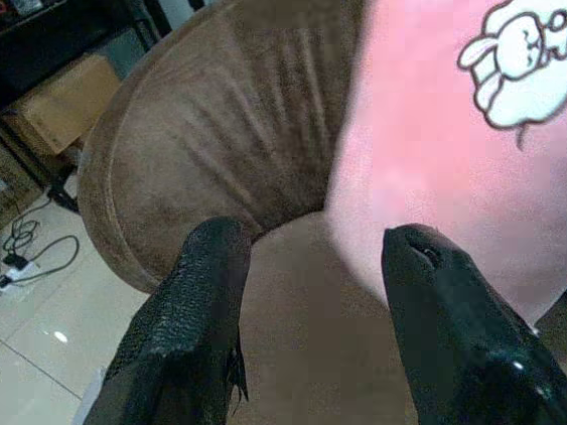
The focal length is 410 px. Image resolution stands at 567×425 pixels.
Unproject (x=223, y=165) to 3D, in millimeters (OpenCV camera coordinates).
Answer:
(-93, -72, 630)

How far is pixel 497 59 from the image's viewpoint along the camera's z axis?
261 millimetres

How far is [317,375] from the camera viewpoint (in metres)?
0.466

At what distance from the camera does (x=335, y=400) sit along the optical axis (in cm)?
44.0

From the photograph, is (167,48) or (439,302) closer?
(439,302)

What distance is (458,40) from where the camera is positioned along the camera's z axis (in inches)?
11.00

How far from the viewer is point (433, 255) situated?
80 mm

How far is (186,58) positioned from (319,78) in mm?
199

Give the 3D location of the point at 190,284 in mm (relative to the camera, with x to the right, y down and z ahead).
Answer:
(-15, 12, 69)

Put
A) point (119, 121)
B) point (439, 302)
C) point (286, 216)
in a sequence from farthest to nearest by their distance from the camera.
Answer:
point (286, 216) → point (119, 121) → point (439, 302)

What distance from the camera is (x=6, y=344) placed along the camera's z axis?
127.4 centimetres

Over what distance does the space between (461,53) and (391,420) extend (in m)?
0.341

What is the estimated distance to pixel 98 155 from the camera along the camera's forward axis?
0.575 m

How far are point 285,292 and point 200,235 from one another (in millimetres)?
508

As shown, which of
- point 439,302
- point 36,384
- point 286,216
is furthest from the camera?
point 36,384

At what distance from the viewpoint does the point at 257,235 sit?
27.49 inches

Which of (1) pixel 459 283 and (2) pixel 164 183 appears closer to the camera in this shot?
(1) pixel 459 283

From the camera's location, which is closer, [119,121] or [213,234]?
[213,234]

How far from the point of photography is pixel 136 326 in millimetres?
64

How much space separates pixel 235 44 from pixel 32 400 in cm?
106.3

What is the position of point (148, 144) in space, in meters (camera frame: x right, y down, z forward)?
(-0.191, -0.096, 0.579)

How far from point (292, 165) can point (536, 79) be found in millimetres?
434

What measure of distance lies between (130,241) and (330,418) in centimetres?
34.8
